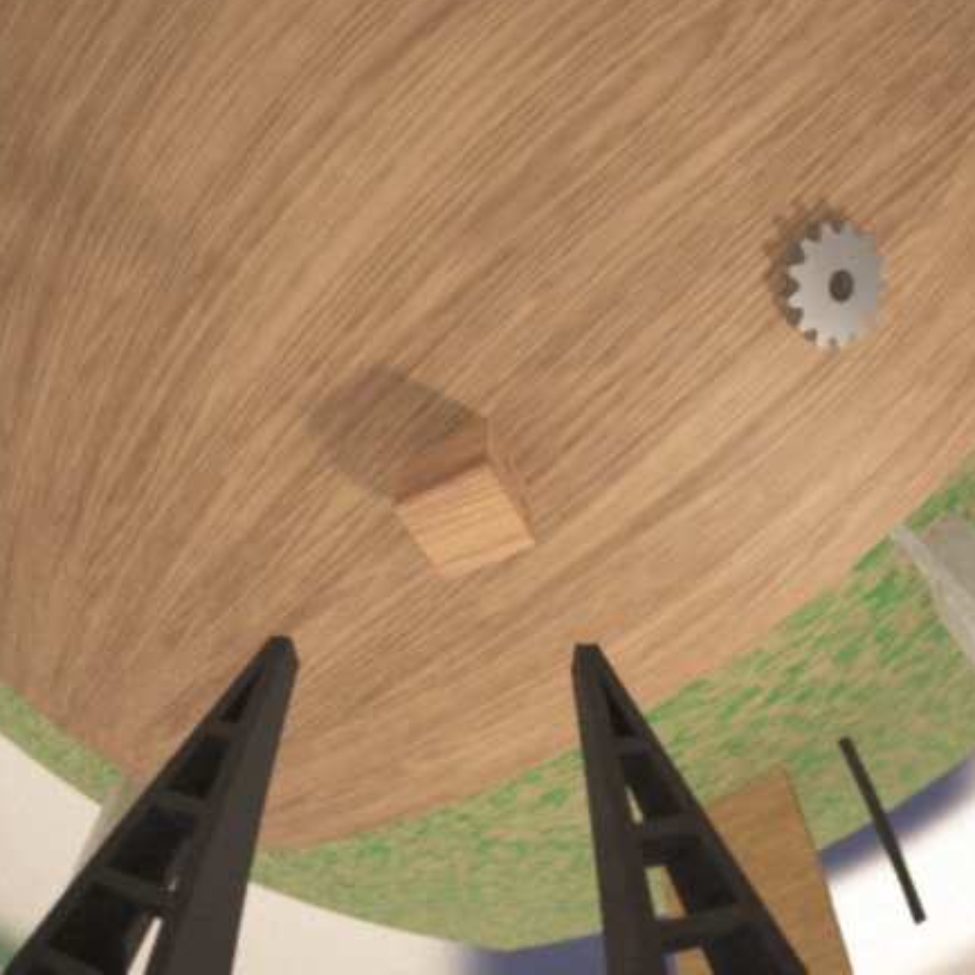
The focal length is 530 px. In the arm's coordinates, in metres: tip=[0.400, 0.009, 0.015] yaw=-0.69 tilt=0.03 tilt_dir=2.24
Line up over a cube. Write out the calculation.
Cube: pixel (466, 502)
Going straight down, the gripper lands at: (451, 497)
Error right in the image ≈ 0.005 m
Error up in the image ≈ -0.002 m
Image right, in the arm's axes = (cos(yaw), sin(yaw)) = (cos(-0.69), sin(-0.69)) = (0.771, -0.637)
Image up, in the arm's axes = (-sin(yaw), cos(yaw)) = (0.637, 0.771)
Move = error right × image right + error up × image up = 0.005 × (0.771, -0.637) + (-0.002) × (0.637, 0.771) = (0.003, -0.005) m
Target = tip + move = (0.400, 0.009) + (0.003, -0.005) = (0.403, 0.004) m
Distance to move = √(0.003² + (-0.005)²) = 0.006 m
Lined up before the move (within 0.02 m)? 0.006 < 0.02, so yes
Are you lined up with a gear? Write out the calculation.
Gear: pixel (814, 275)
Going straight down, the gripper lands at: (451, 497)
Error right in the image ≈ 0.135 m
Error up in the image ≈ 0.079 m
Image right, in the arm's axes = (cos(yaw), sin(yaw)) = (cos(-0.69), sin(-0.69)) = (0.771, -0.637)
Image up, in the arm's axes = (-sin(yaw), cos(yaw)) = (0.637, 0.771)
Move = error right × image right + error up × image up = 0.135 × (0.771, -0.637) + 0.079 × (0.637, 0.771) = (0.154, -0.025) m
Target = tip + move = (0.400, 0.009) + (0.154, -0.025) = (0.554, -0.016) m
Distance to move = √(0.154² + (-0.025)²) = 0.156 m
Lined up (within 0.02 m)? 0.156 ≥ 0.02, so no
